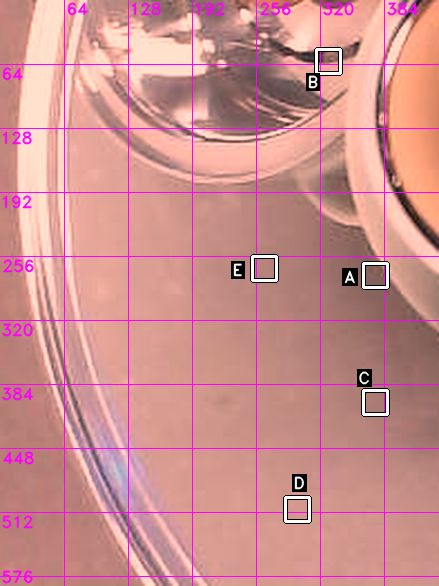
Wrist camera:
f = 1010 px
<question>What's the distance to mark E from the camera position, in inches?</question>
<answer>23.4</answer>
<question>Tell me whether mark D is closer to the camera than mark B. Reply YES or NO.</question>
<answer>NO</answer>
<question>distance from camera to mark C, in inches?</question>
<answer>22.5</answer>
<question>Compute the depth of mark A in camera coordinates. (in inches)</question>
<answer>21.7</answer>
